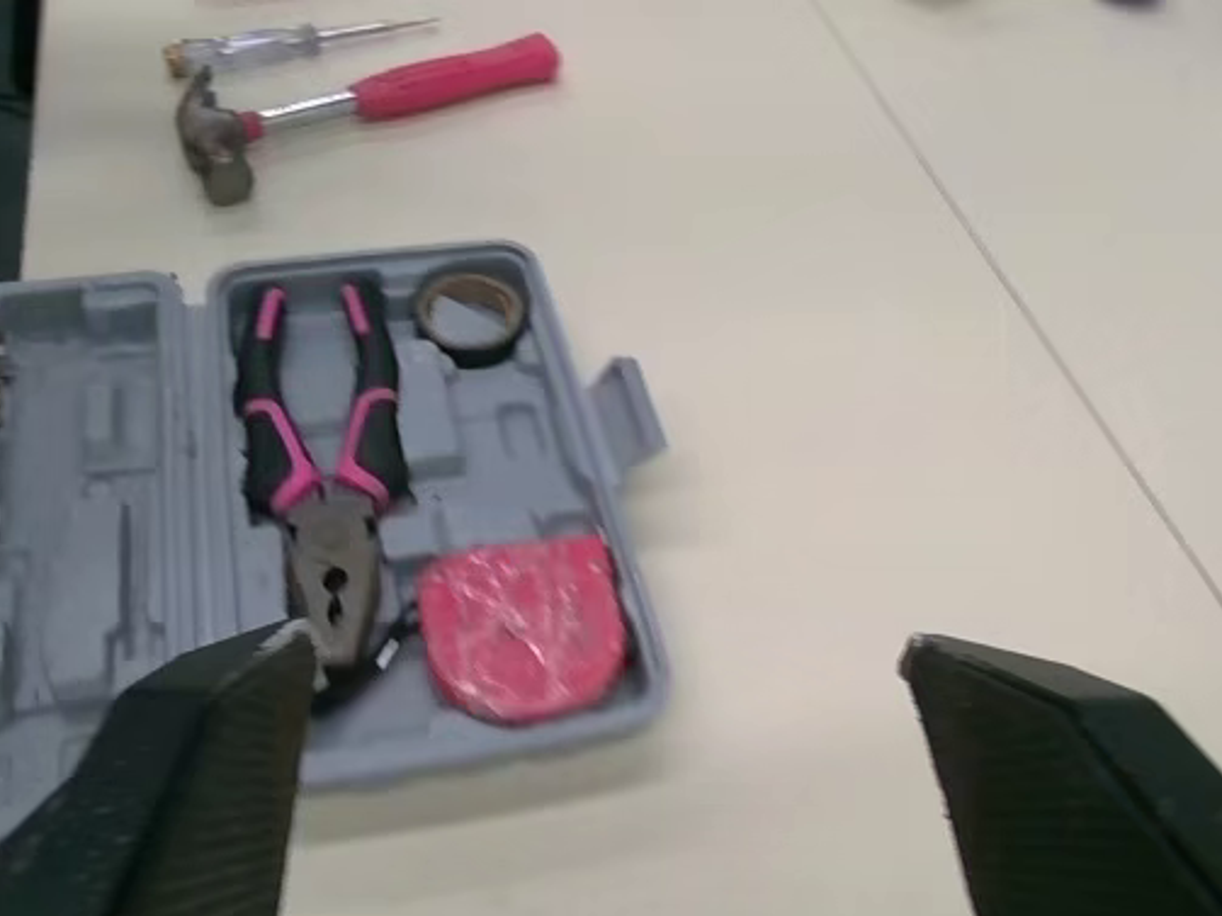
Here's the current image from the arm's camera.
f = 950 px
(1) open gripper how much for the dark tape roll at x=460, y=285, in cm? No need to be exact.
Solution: 4 cm.
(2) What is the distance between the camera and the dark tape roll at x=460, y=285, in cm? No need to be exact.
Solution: 35 cm.
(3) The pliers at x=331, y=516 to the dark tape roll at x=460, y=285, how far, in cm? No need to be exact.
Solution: 11 cm.
